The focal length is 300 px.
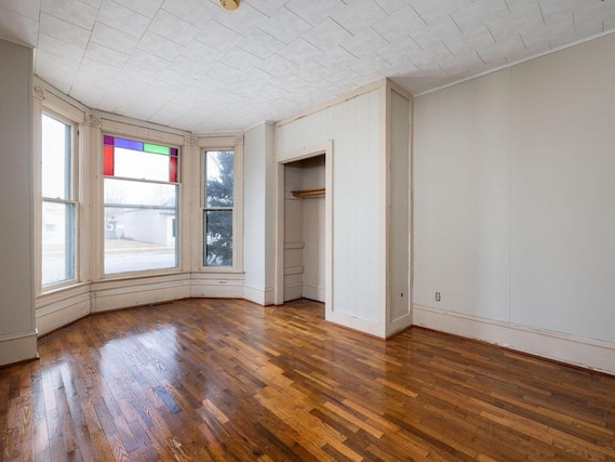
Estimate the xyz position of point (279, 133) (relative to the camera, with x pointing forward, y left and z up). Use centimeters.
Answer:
(484, 45, 156)

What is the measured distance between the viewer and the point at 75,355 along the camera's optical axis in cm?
292

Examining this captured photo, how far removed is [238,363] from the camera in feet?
9.24

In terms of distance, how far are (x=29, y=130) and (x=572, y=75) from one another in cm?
508

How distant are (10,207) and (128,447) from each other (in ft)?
7.95

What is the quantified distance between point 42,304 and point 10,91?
226cm

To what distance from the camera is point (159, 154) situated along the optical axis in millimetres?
5012

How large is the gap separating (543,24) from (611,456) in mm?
3084

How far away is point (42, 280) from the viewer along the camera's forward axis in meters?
3.51

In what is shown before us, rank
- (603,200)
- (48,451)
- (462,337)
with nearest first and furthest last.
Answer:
(48,451), (603,200), (462,337)

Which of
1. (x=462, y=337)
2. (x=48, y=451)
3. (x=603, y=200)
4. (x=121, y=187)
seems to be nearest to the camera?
(x=48, y=451)

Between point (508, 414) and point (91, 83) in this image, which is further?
point (91, 83)

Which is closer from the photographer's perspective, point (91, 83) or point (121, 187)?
point (91, 83)

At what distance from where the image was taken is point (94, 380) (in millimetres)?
2462

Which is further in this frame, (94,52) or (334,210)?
(334,210)

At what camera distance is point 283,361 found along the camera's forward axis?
9.38 feet

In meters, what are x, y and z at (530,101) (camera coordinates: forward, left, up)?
(3.08, -2.22, 1.30)

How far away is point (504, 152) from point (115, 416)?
4137 millimetres

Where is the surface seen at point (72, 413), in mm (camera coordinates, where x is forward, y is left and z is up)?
(2021, 1594, -1240)

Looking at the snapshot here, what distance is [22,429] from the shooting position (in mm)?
1864

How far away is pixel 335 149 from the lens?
13.1 ft

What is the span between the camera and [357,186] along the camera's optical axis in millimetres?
3756

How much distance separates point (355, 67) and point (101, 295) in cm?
456
